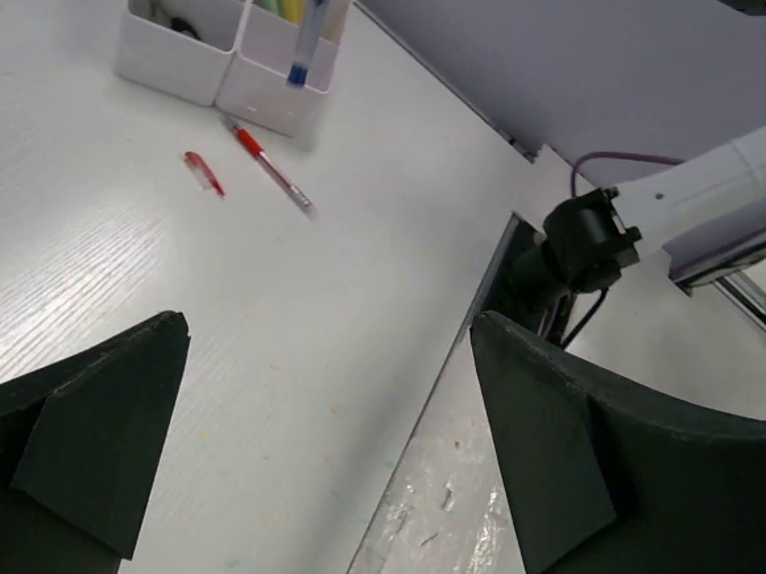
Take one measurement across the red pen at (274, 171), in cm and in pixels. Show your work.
Physical size ≈ 12.9 cm
Edge pixels: (224, 115), (312, 213)
Size in the image = √((312 − 224)² + (213 − 115)²) = 132 px
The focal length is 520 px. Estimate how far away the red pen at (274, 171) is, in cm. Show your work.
Distance = focal length × physical size ÷ size in the image = 520 × 12.9 ÷ 132 = 50.8 cm
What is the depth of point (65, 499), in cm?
8.6
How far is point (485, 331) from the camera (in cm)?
13.7
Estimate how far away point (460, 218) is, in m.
0.61
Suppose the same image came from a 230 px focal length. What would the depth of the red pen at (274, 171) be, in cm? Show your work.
Distance = focal length × physical size ÷ size in the image = 230 × 12.9 ÷ 132 = 22.5 cm
